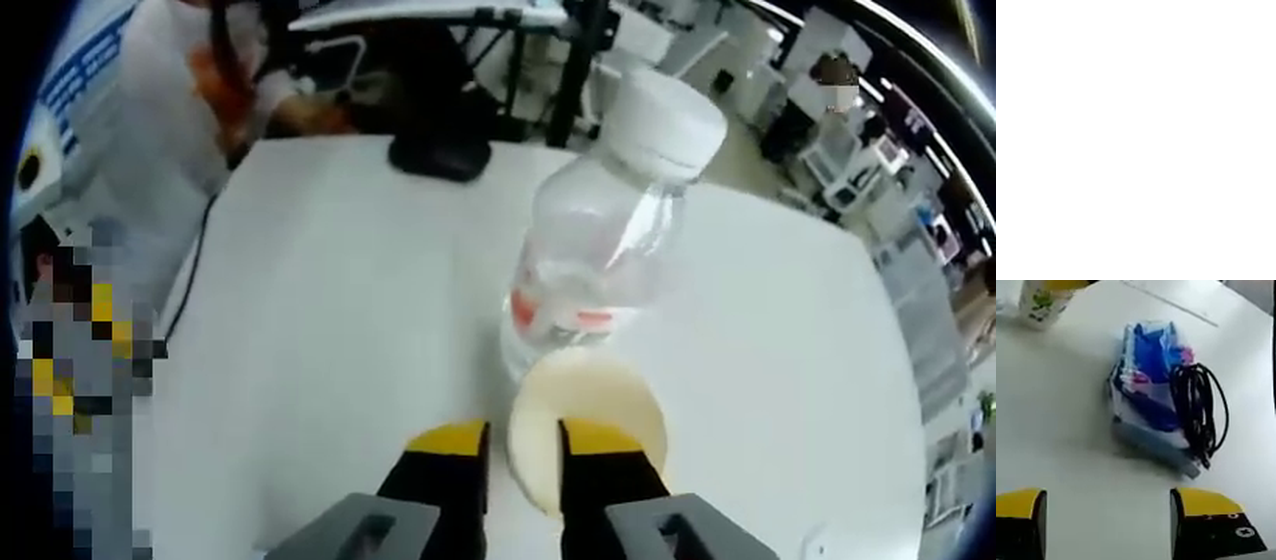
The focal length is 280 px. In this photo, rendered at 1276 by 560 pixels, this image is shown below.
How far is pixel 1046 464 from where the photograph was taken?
211 millimetres

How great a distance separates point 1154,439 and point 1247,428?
223 mm

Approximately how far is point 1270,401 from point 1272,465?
199mm

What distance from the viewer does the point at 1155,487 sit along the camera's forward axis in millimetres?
256

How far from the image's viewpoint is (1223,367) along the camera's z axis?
51.7 centimetres

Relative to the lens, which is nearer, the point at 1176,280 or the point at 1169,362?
the point at 1169,362

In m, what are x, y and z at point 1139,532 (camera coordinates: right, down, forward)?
(0.005, 0.092, 0.218)

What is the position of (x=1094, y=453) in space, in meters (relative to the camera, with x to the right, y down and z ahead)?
(-0.035, 0.029, 0.243)

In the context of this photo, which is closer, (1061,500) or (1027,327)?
(1061,500)

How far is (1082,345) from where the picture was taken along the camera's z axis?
0.328 metres

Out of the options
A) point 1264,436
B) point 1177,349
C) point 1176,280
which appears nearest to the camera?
point 1177,349

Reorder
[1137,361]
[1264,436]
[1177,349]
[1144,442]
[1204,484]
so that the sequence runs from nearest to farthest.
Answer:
[1144,442], [1204,484], [1137,361], [1177,349], [1264,436]

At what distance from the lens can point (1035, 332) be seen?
0.295 metres

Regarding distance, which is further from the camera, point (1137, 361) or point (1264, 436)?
point (1264, 436)

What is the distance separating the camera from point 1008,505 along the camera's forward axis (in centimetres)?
9.3

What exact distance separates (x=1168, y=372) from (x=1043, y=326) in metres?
0.151

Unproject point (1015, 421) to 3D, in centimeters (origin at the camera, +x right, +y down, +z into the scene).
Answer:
(-9.8, 0.3, 21.7)

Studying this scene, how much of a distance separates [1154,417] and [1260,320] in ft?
3.413

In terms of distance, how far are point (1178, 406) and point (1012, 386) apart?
0.157m

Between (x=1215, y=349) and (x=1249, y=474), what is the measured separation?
30.2cm

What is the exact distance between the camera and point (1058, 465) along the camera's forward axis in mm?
216

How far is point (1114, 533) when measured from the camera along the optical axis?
0.206 metres

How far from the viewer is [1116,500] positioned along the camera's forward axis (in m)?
0.226
